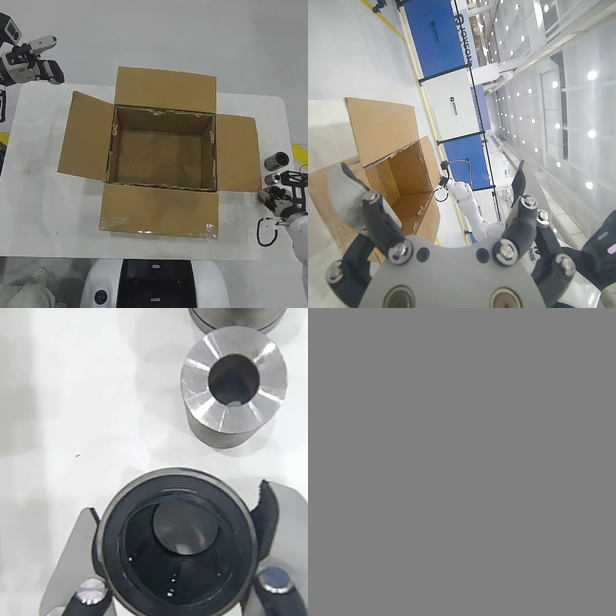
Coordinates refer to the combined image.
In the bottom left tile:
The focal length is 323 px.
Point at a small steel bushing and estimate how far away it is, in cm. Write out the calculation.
Position in the image: (234, 393)
Opposite edges: (192, 346), (267, 422)
Size in the image = √((267 − 192)² + (422 − 346)²) = 107 px
True size ≈ 3.8 cm
Distance = focal length × true size / size in the image = 323 × 3.8 / 107 = 11.5 cm
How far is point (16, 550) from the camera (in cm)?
17.5
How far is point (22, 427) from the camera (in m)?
0.170
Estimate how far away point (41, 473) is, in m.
0.171
